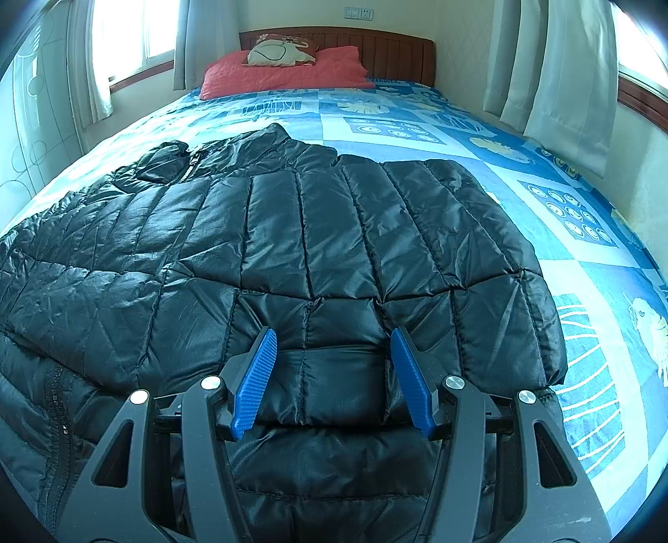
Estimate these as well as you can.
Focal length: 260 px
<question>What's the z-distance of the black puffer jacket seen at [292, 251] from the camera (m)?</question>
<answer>0.145</answer>
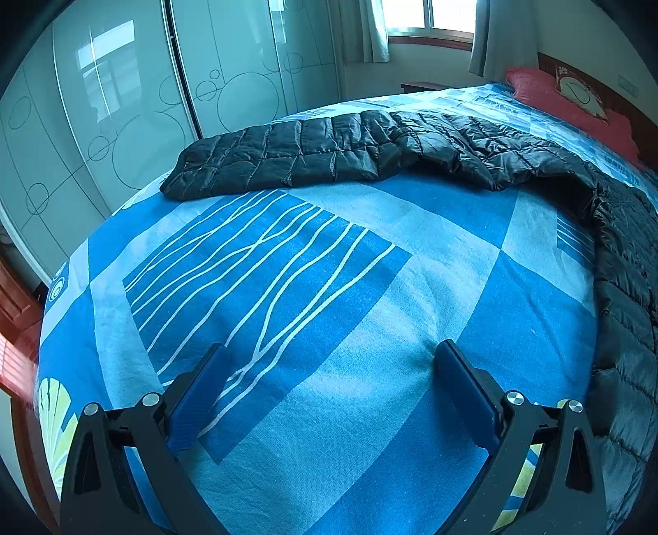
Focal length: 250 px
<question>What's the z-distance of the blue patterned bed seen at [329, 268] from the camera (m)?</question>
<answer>0.134</answer>
